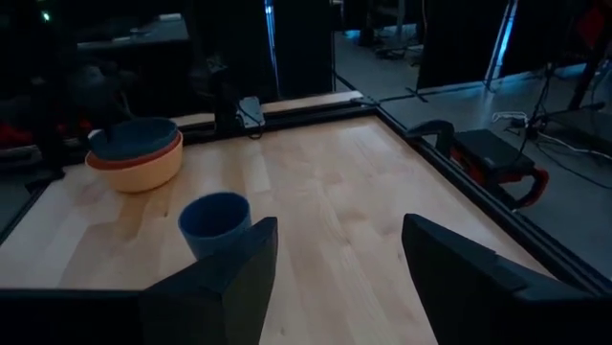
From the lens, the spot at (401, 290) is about 14 inches away.
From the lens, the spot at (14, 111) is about 17 inches away.
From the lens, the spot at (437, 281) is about 3 inches away.
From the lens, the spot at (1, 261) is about 17 inches away.
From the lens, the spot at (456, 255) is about 3 inches away.
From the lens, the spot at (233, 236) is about 12 inches away.
